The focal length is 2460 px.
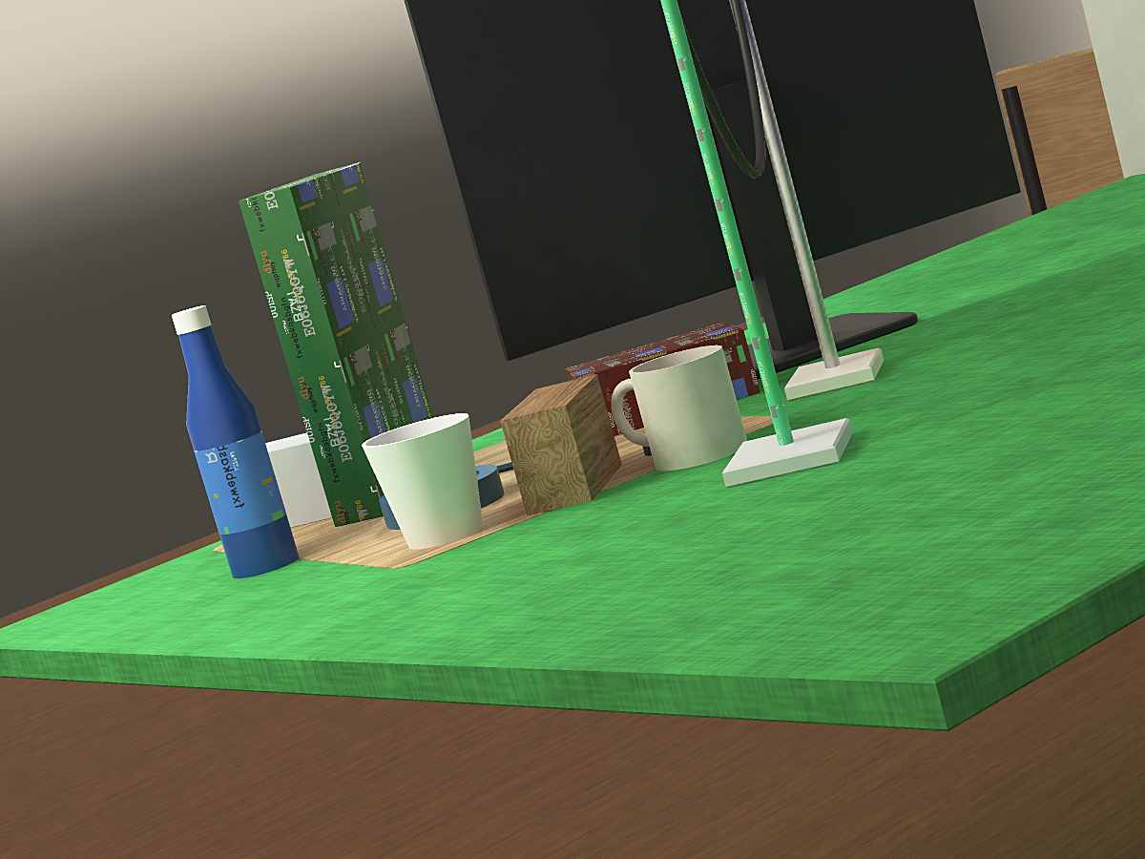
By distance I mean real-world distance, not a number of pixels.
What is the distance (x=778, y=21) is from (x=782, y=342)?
1.066 feet

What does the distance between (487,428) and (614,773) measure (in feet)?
13.258

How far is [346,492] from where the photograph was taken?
2218mm

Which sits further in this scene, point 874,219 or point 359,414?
point 874,219

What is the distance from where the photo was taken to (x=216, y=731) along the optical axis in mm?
4784

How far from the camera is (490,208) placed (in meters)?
2.373

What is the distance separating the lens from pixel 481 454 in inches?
94.93

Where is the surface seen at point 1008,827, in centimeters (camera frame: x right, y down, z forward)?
(55.1, 50.4, 311.1)

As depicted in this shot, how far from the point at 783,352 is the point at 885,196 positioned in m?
0.216

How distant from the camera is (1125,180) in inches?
125.63

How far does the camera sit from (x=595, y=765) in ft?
12.679

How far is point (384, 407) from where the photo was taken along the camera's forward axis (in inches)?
89.35

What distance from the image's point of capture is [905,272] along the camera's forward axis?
2.892m

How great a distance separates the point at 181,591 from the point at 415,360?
0.374m

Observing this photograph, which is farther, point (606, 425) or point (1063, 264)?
point (1063, 264)

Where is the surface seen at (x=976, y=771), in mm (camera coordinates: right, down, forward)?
(550, 466, 3351)

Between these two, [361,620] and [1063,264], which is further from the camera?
[1063,264]
